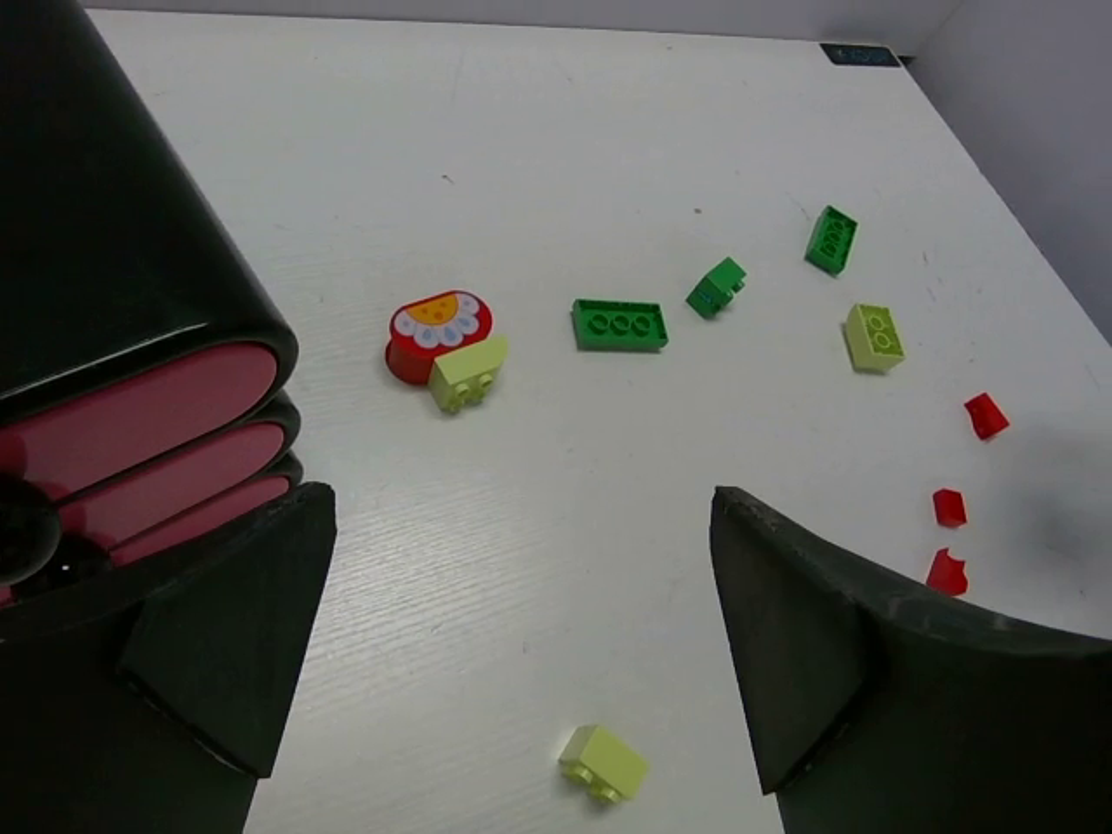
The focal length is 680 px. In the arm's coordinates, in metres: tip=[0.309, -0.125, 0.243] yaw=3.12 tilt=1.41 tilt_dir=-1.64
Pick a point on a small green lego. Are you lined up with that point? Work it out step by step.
Small green lego: at (596, 760)
Spot straight below the gripper: (394, 675)
Error right in the picture ≈ 0.096 m
Error up in the picture ≈ -0.037 m
Picture right, in the arm's axes = (cos(yaw), sin(yaw)) = (cos(3.12), sin(3.12)) = (-1.000, 0.022)
Picture up, in the arm's axes = (-sin(yaw), cos(yaw)) = (-0.022, -1.000)
Move = error right * picture right + error up * picture up = 0.096 * (-1.000, 0.022) + (-0.037) * (-0.022, -1.000) = (-0.095, 0.039) m
Goal = tip + move = (0.309, -0.125) + (-0.095, 0.039) = (0.214, -0.086) m
Length of the move = sqrt((-0.095)^2 + 0.039^2) = 0.103 m
Lined up (within 0.02 m)? 0.103 >= 0.02, so no
